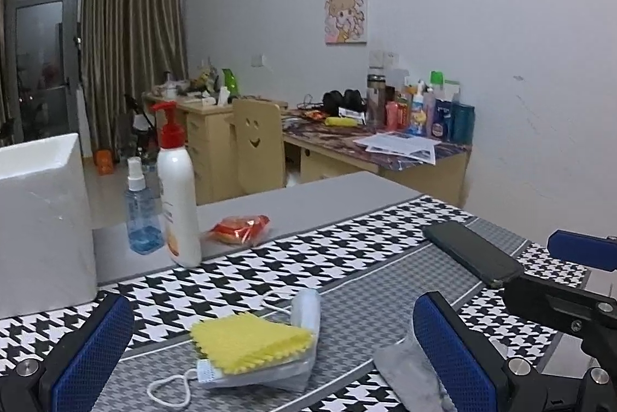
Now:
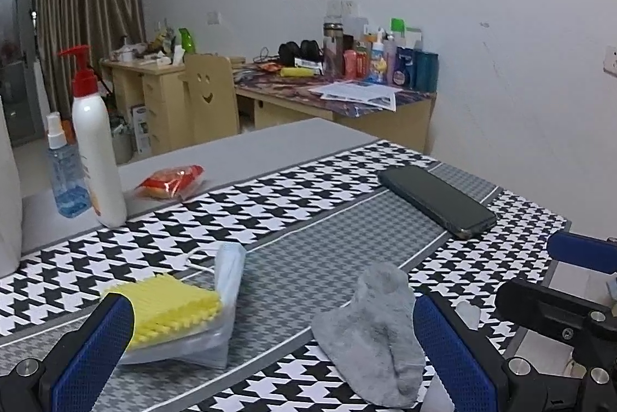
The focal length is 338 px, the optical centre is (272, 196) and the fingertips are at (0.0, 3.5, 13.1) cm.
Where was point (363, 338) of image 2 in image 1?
[417, 368]
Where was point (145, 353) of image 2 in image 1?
[240, 378]
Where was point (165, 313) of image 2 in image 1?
[270, 344]
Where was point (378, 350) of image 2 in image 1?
[428, 377]
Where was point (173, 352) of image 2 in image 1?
[267, 377]
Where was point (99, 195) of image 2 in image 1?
[179, 239]
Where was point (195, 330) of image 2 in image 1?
[289, 359]
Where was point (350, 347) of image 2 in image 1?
[406, 375]
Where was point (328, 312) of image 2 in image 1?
[386, 347]
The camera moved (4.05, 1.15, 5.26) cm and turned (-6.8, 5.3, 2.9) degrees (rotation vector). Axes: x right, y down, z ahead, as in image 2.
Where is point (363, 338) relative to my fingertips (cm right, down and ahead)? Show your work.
In image 1: (417, 368)
Lens distortion: too large to triangulate
Depth by eye: about 19.7 cm
Right of the camera: about 5.8 cm
Down from the camera: about 9.1 cm
Offset = (right, down, depth) - fingertips = (5.8, 9.1, 19.7) - (0.0, 3.5, 13.1) = (5.8, 5.6, 6.6) cm
Between the fingers? no
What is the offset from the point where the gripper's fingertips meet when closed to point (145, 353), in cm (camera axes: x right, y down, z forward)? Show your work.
In image 1: (240, 378)
Lens distortion: too large to triangulate
Depth by eye: about 17.8 cm
Right of the camera: about -7.7 cm
Down from the camera: about 9.4 cm
Offset = (right, down, depth) - fingertips = (-7.7, 9.4, 17.8) - (0.0, 3.5, 13.1) = (-7.7, 5.9, 4.7) cm
Between the fingers? no
